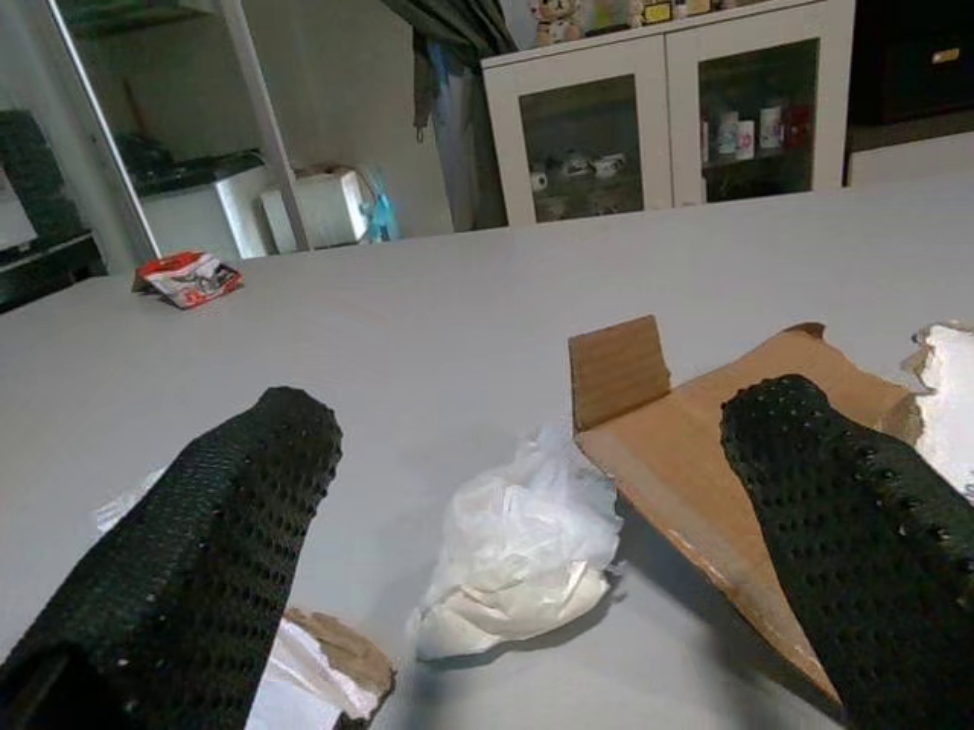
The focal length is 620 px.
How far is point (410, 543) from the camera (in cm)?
21.0
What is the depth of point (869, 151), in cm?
115.0
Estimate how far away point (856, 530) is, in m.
0.070
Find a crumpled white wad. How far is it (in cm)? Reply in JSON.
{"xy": [518, 564], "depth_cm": 16.0}
